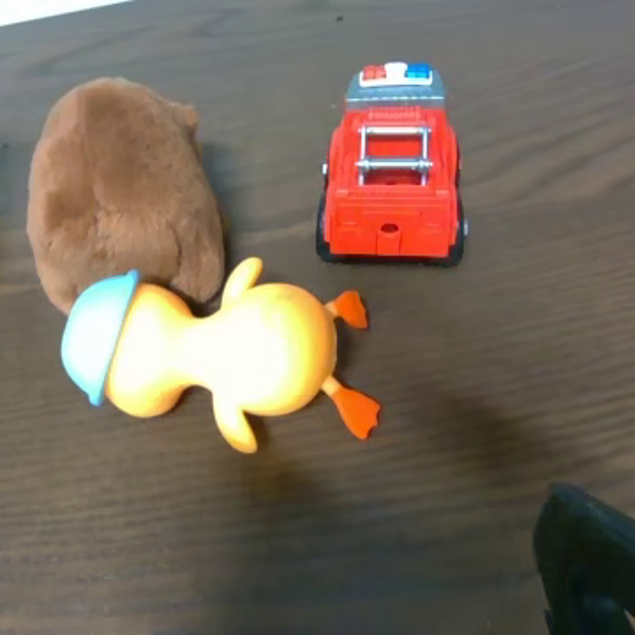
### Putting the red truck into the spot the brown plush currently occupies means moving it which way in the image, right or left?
left

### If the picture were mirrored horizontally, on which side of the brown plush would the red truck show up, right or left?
left

